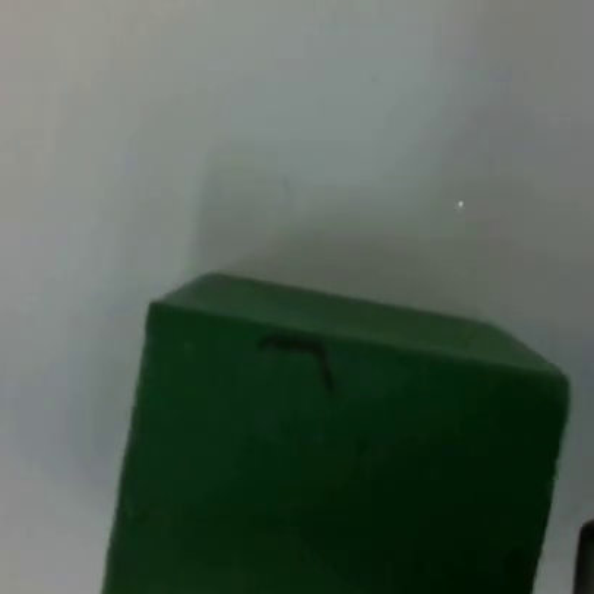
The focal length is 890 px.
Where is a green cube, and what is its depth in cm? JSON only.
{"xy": [332, 479], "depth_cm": 10.2}
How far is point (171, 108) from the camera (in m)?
0.151
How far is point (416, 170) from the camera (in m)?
0.150
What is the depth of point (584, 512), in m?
0.154
